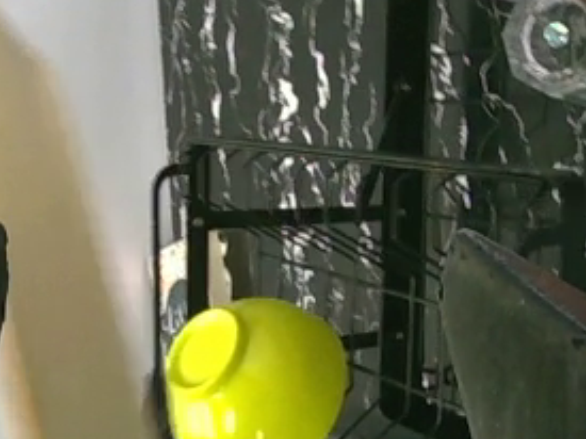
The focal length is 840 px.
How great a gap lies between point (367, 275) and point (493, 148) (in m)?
0.175

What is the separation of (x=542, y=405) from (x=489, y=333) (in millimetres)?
21

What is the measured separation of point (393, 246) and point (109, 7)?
1.726 ft

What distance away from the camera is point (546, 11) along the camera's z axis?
470 mm

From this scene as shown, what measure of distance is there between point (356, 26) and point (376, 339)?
276 millimetres

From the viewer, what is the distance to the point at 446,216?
677 millimetres

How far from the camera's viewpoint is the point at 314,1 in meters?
0.783

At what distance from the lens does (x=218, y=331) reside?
46.0cm

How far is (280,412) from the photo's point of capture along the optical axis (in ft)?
1.461

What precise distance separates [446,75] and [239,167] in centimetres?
29.4

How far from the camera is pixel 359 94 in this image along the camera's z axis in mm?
747

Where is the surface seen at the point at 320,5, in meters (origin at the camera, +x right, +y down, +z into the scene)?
(0.026, -0.202, 0.776)

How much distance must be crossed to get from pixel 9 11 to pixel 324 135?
40.3cm

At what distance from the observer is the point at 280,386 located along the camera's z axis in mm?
446

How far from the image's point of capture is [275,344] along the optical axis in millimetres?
455

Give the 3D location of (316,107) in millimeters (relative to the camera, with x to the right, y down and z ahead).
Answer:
(21, -107, 792)

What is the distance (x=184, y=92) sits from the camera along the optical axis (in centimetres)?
97.2

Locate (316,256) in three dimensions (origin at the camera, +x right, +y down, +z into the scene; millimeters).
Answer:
(21, 34, 809)

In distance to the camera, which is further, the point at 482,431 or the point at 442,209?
the point at 442,209
